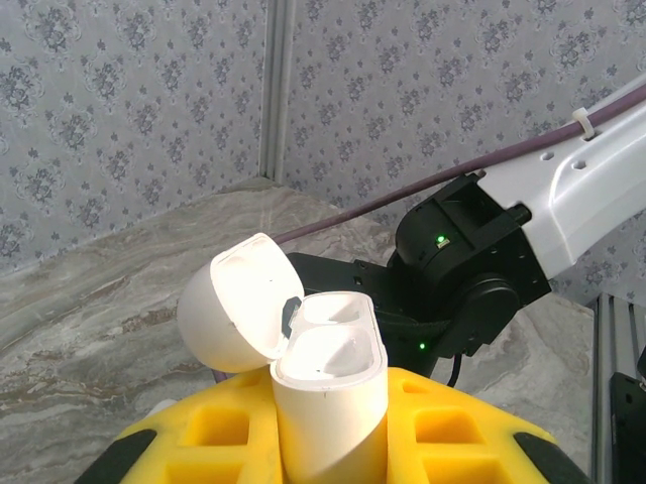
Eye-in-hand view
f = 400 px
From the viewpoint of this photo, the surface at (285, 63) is 83.7 cm away.
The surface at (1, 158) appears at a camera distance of 49.5 cm.
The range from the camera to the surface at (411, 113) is 74.9 cm.
